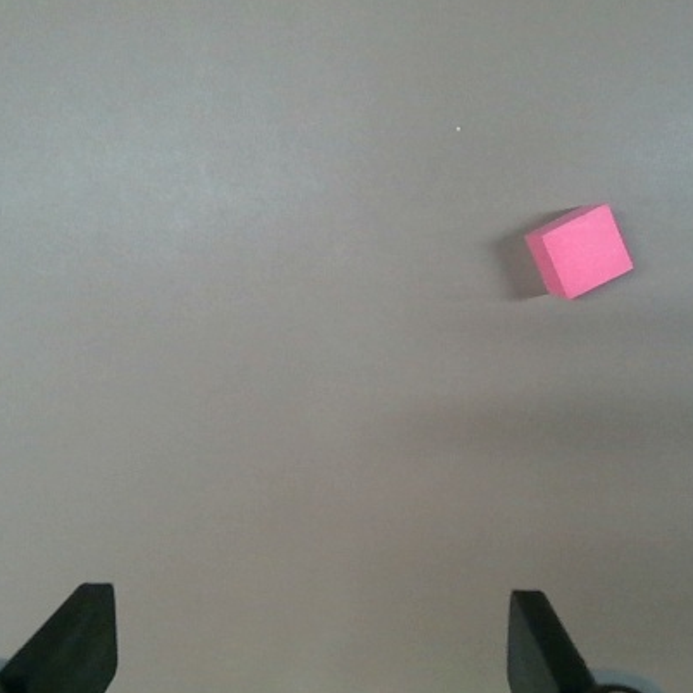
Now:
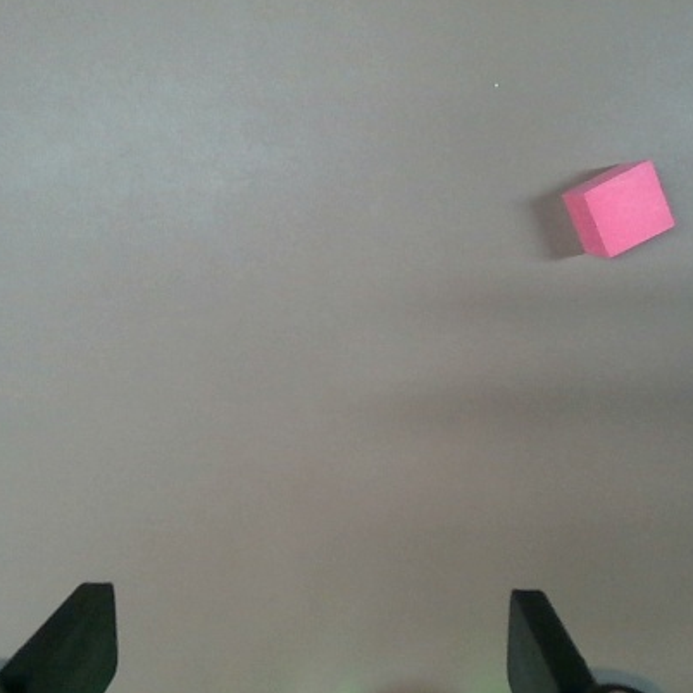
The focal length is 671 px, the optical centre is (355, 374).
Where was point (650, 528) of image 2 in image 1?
[619, 569]
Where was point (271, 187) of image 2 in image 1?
[236, 226]
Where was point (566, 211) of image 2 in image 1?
[528, 252]
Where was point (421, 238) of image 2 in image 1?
[385, 278]
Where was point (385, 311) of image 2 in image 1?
[349, 349]
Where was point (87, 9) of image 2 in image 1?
[57, 54]
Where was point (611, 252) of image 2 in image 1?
[570, 294]
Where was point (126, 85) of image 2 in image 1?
[95, 127]
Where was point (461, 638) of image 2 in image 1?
[428, 679]
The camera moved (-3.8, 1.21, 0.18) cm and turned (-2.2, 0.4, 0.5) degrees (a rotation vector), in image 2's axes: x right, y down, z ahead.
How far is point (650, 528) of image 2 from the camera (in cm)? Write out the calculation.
Match in image 1: (619, 569)
Lens distortion: small
Without the rotation = (619, 569) rotated by (2.2, -0.4, -0.5) degrees = (612, 539)
Parallax in x = 612 - 650 = -38 px
Pixels from centre = 612 - 355 = 257 px
Depth = (focal length × move right - pixels from centre × move ahead) / parallax = (671 × (-3.8) - 257 × 0.18) / (-38) = (-2549.8 - 46.26) / (-38) = -2596.06 / (-38) = 68.3 cm
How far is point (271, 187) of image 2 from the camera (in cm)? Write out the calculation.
Match in image 1: (236, 226)
Lens distortion: small
Without the rotation = (236, 226) rotated by (2.2, -0.4, -0.5) degrees = (229, 200)
Parallax in x = 229 - 271 = -42 px
Pixels from centre = 229 - 355 = -126 px
Depth = (focal length × move right - pixels from centre × move ahead) / parallax = (671 × (-3.8) - (-126) × 0.18) / (-42) = (-2549.8 - (-22.68)) / (-42) = -2527.12 / (-42) = 60.2 cm
